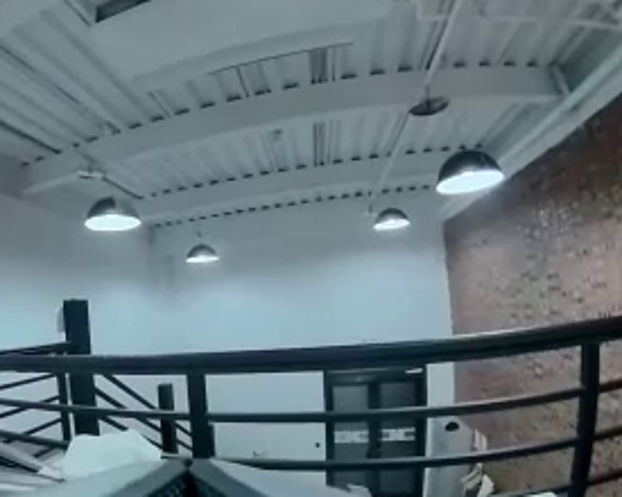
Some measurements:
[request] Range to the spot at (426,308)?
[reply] 656 cm
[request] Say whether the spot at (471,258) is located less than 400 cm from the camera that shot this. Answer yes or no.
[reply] no
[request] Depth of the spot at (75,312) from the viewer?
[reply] 233 cm
